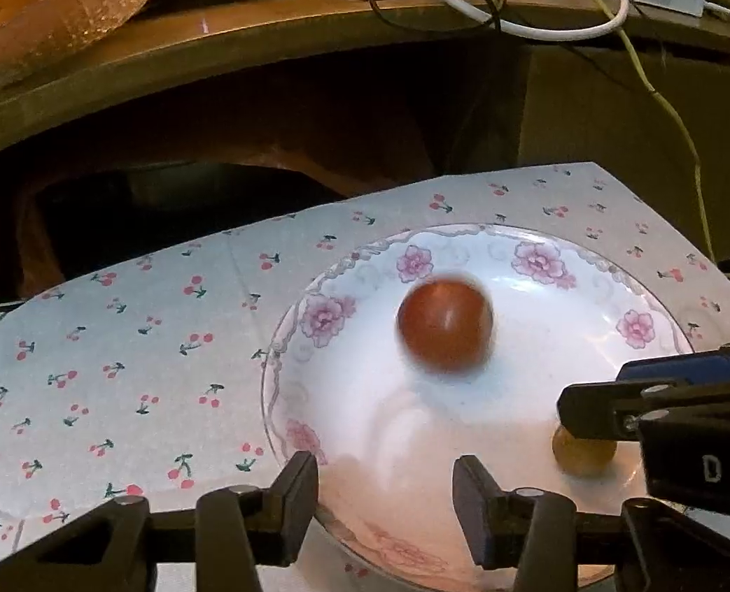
**Question:** Could you check which is nearer to the camera, the spot at pixel (462,119) or the spot at pixel (17,126)?
**Answer:** the spot at pixel (17,126)

**Question:** Would the spot at pixel (505,439) be farther from the viewpoint than the spot at pixel (346,135)?
**Answer:** no

**Question:** camera distance: the spot at pixel (481,400) less than the spot at pixel (600,134)?
**Answer:** yes

**Question:** Please compute the straight-line distance between the spot at pixel (505,439) and the spot at pixel (104,258). A rough figure will do.
**Answer:** 12 inches

**Question:** Give an estimate of the distance between the spot at pixel (17,126) and the spot at pixel (481,400). A rough figure will do.
**Answer:** 10 inches

**Question:** Is the spot at pixel (104,258) out past 23 inches from the camera?
**Answer:** no

